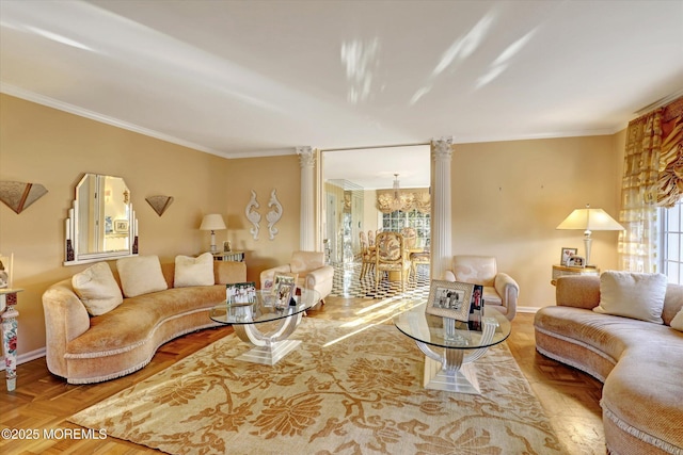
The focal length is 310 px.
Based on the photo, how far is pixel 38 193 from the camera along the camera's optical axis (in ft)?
9.69

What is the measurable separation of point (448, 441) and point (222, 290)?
2.95 metres

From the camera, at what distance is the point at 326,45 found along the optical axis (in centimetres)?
215

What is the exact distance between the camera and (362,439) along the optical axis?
178 cm

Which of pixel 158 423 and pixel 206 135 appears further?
pixel 206 135

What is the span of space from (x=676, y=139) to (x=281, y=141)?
445 centimetres

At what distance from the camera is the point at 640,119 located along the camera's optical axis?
3369mm

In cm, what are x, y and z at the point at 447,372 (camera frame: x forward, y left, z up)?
(240, -82, -112)

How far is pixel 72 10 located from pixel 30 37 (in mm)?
554

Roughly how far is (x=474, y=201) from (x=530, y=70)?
2286 millimetres

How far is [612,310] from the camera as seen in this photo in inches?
105

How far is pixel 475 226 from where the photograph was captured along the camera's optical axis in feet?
15.0

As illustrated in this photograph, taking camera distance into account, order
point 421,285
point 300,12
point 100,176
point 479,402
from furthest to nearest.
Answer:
point 421,285
point 100,176
point 479,402
point 300,12

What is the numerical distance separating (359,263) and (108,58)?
25.8ft

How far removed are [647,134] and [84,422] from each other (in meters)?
5.41

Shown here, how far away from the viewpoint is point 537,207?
4.34m

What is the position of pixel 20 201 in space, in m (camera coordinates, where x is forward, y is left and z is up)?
(2.81, 2.91, 0.23)

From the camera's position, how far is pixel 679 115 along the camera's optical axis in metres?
2.86

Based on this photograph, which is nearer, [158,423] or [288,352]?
[158,423]

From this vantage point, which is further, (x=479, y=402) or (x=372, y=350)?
(x=372, y=350)

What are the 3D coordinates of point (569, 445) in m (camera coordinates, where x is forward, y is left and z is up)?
(1.73, -1.27, -1.22)

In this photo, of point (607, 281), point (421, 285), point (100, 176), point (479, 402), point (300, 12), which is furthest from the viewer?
point (421, 285)

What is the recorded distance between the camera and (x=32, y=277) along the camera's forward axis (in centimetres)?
292
